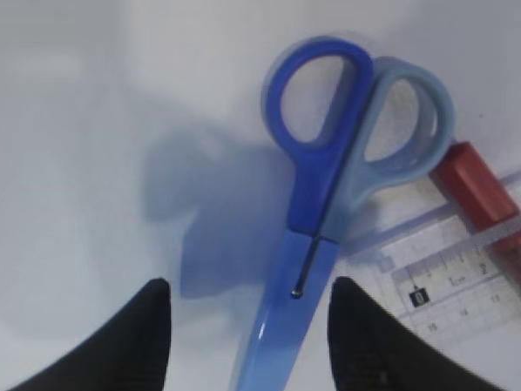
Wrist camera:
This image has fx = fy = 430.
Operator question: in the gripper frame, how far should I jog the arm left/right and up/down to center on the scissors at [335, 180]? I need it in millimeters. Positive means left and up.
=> [-24, 33]
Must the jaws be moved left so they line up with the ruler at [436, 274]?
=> No
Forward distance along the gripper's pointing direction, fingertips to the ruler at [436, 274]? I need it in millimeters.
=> 8
